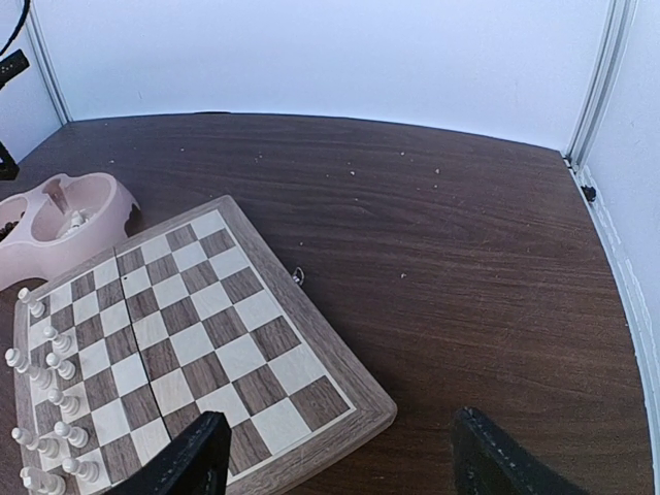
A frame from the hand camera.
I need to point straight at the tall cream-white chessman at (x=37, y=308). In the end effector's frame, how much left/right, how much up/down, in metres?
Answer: left by 0.30 / down by 0.08
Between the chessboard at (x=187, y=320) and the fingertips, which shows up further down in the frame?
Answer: the fingertips
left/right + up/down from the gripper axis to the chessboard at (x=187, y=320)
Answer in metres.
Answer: left by 0.12 / down by 0.08
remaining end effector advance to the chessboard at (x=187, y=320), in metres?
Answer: 0.15
